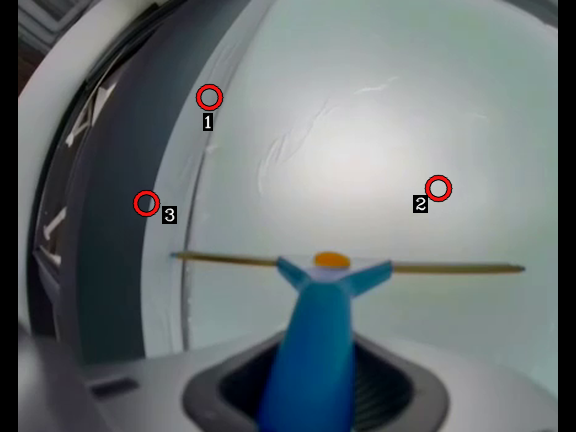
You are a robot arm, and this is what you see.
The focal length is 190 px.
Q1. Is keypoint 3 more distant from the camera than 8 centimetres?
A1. Yes

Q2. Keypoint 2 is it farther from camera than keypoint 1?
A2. No

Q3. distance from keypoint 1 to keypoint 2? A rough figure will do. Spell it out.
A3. Thirty centimetres

